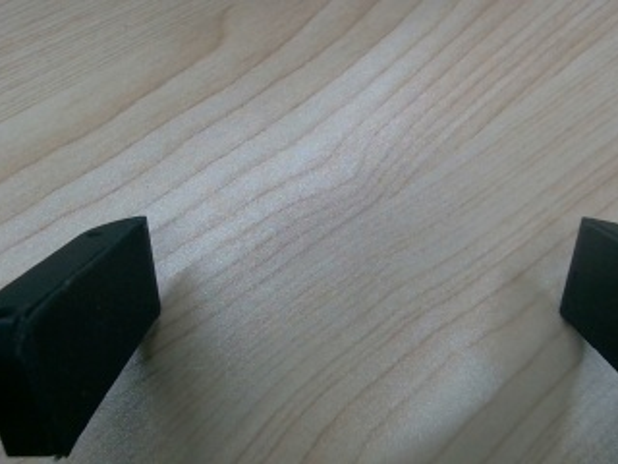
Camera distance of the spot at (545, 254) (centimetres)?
About 13.4cm.
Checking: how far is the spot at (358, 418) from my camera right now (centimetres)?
About 11.8cm.
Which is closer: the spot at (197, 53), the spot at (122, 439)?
The spot at (122, 439).
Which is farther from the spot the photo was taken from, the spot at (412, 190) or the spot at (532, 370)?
The spot at (412, 190).
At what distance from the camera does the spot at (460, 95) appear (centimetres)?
About 15.8cm.
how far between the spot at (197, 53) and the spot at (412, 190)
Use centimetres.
About 10.0cm.
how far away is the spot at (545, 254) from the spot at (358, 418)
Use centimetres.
About 8.0cm.
